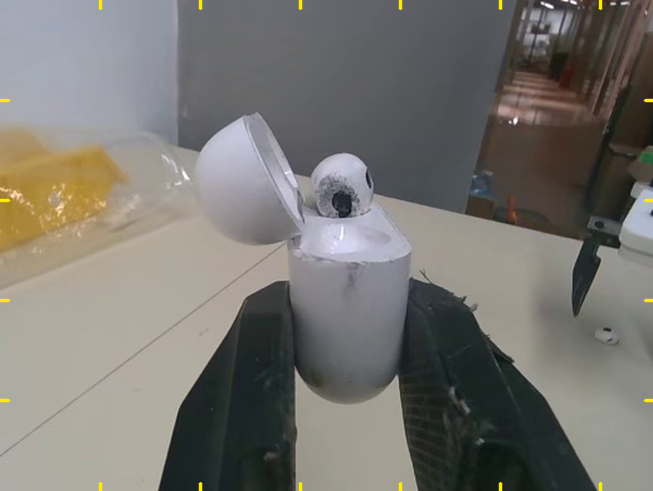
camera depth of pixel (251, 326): 7.5 cm
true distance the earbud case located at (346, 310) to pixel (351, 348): 0.7 cm
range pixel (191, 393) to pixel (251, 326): 1.4 cm
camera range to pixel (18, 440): 25.6 cm
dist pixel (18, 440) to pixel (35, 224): 22.0 cm
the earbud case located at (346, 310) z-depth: 7.5 cm
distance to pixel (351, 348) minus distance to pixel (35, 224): -33.9 cm
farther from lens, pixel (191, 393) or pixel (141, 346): pixel (141, 346)
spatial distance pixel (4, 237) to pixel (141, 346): 17.1 cm
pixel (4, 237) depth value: 39.7 cm
